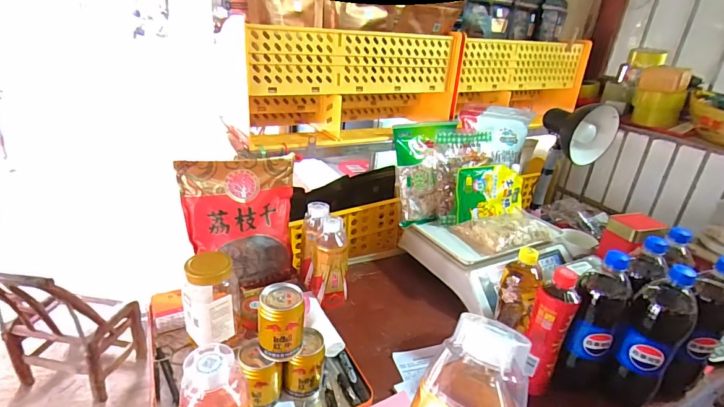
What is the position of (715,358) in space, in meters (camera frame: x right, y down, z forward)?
(0.564, 0.247, 0.630)

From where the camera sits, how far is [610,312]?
56.3 centimetres

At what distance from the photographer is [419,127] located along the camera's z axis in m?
0.846

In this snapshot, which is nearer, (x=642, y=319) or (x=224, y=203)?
(x=642, y=319)

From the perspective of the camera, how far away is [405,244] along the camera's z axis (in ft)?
3.010

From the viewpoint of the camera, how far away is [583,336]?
575mm

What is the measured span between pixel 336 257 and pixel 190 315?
0.258m

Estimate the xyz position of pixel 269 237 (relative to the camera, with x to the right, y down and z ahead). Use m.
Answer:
(-0.172, 0.063, 0.734)

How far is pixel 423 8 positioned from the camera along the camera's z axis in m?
0.745

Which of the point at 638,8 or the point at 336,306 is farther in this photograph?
the point at 638,8

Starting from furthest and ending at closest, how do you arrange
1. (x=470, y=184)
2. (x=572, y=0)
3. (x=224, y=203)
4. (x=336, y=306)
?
(x=572, y=0)
(x=470, y=184)
(x=336, y=306)
(x=224, y=203)

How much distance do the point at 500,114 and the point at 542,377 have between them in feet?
1.878

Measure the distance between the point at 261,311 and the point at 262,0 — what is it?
0.506m

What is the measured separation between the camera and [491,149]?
2.909 feet

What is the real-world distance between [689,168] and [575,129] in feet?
0.875

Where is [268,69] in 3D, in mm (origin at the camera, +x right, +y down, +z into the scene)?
(-164, -235, 691)

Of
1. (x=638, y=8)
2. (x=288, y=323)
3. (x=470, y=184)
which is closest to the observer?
(x=288, y=323)

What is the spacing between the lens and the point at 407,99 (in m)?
0.938

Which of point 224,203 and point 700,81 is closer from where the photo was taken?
point 224,203

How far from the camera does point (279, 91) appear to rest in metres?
0.719

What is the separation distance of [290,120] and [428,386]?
0.757 meters

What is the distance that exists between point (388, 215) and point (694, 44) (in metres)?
0.822

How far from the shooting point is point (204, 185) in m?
0.673
